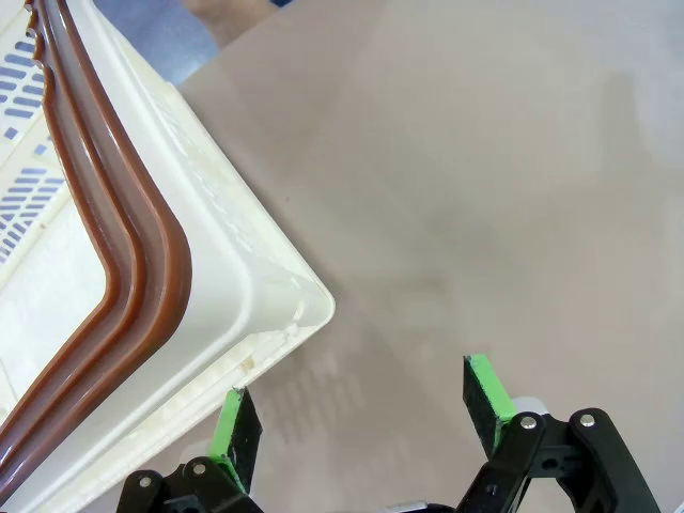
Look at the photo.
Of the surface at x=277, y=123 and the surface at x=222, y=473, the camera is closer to the surface at x=222, y=473.
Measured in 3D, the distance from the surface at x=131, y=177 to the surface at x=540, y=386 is 27.4 centimeters.
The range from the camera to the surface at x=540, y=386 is 24.9 centimeters.
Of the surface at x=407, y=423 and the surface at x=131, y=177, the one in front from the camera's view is the surface at x=131, y=177.
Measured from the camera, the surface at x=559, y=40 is 26.5 centimeters away.
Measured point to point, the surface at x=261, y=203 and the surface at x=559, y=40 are 30.1 centimeters apart.
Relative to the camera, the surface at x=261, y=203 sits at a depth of 27.7 centimeters.
